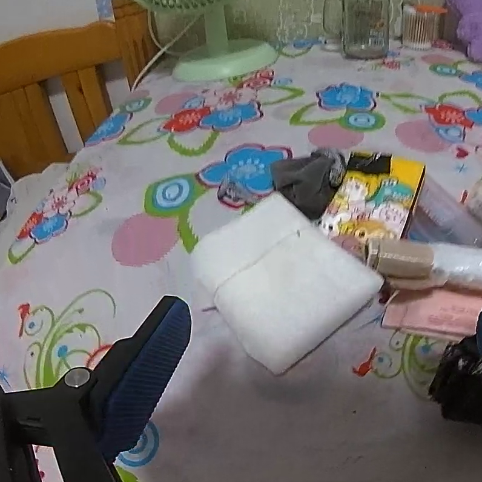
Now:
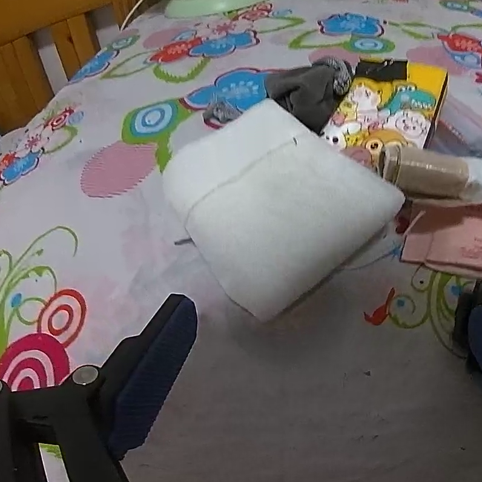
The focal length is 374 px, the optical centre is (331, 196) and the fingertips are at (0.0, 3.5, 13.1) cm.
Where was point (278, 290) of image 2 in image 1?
[287, 352]
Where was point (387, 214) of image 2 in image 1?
[369, 294]
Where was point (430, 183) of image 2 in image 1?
[403, 269]
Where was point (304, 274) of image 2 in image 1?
[307, 339]
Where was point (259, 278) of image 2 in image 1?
[273, 343]
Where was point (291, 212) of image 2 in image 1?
[296, 292]
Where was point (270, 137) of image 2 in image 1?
[278, 228]
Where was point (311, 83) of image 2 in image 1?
[310, 176]
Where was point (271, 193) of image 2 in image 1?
[280, 276]
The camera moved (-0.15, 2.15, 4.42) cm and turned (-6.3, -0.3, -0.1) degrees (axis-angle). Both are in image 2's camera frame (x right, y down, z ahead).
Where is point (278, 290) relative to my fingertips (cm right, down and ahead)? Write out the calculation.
Match in image 1: (287, 352)
Lens distortion: too large to triangulate
Depth by eye ≈ 12.7 cm
Right of the camera = (x - centre x) × depth / focal length = (278 - 331) × 12.7 / 374 = -1.8 cm
Down from the camera = (y - centre y) × depth / focal length = (290 - 196) × 12.7 / 374 = 3.2 cm
Offset = (right, down, depth) - fingertips = (-1.8, 3.2, 12.7) - (0.0, 3.5, 13.1) = (-1.8, -0.3, -0.4) cm
If I closed now, would that point be between the fingertips? yes
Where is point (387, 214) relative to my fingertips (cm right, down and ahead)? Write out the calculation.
Match in image 1: (369, 294)
Lens distortion: too large to triangulate
Depth by eye ≈ 14.0 cm
Right of the camera = (x - centre x) × depth / focal length = (387 - 331) × 14.0 / 374 = 2.1 cm
Down from the camera = (y - centre y) × depth / focal length = (214 - 196) × 14.0 / 374 = 0.7 cm
Offset = (right, down, depth) - fingertips = (2.1, 0.7, 14.0) - (0.0, 3.5, 13.1) = (2.1, -2.8, 0.9) cm
If I closed now, would that point be between the fingertips? no
